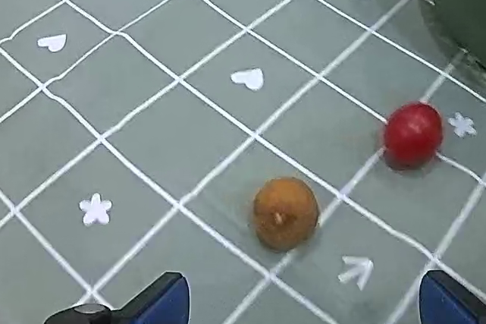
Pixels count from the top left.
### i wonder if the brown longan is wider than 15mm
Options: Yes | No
Yes

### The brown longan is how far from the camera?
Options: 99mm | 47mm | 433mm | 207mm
207mm

